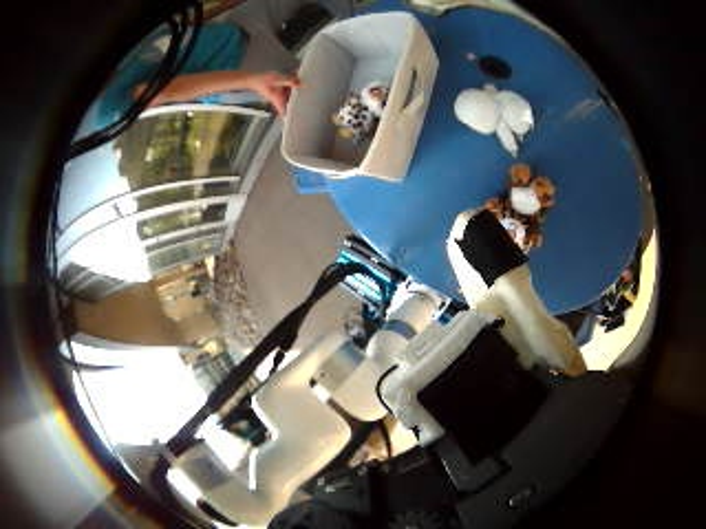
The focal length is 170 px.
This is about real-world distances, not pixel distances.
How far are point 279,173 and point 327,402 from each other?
2312mm

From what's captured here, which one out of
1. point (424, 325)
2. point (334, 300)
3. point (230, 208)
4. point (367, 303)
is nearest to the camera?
point (424, 325)

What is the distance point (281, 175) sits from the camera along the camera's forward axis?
6.125 ft

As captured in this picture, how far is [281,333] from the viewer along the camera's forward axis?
0.786 feet

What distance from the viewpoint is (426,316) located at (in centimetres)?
39.5

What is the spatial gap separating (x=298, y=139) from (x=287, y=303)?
264.7 cm

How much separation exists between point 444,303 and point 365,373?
0.900ft

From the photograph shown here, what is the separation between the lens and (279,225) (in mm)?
2155

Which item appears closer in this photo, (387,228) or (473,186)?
(473,186)

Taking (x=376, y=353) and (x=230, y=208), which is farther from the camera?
(x=230, y=208)

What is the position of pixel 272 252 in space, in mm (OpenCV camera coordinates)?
(-1239, -117, 2457)

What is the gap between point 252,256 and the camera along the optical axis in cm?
301.7

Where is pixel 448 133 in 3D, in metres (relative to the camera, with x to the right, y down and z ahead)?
(0.191, -0.252, 0.254)

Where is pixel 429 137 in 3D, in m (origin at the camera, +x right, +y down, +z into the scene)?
(0.157, -0.253, 0.280)

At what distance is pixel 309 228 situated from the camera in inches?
70.99

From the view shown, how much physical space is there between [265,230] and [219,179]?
1059 millimetres

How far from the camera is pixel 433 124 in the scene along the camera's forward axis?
26.4 centimetres

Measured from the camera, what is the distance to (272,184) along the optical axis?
202.6 centimetres

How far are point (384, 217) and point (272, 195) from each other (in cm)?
219.7

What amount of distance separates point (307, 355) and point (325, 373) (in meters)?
0.04

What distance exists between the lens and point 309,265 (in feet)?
6.48

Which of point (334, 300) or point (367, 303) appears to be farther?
point (334, 300)

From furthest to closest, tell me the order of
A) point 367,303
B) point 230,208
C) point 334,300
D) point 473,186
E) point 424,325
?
point 230,208
point 334,300
point 367,303
point 424,325
point 473,186
